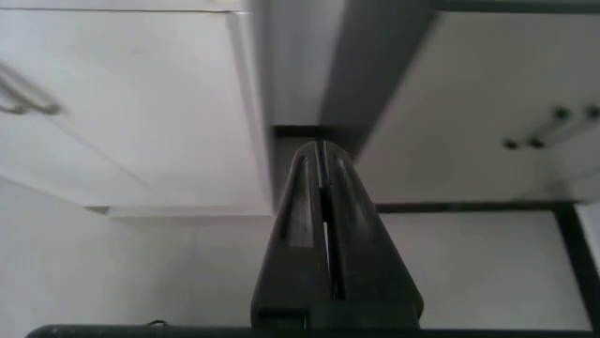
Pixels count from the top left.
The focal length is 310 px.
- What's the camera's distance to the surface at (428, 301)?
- Maybe 1055 mm.
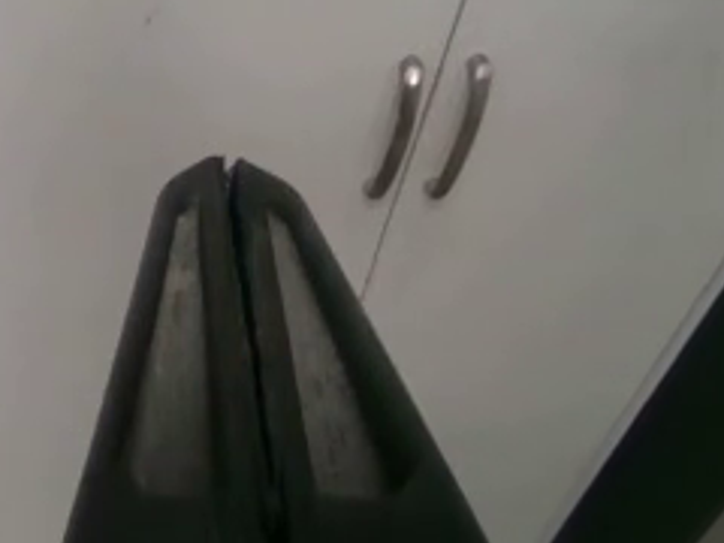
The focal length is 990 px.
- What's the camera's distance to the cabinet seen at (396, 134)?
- Maybe 565 mm.
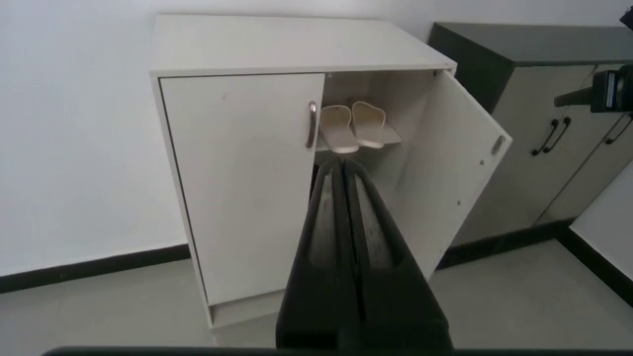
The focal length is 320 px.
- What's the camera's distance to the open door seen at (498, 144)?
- Maybe 546 mm.
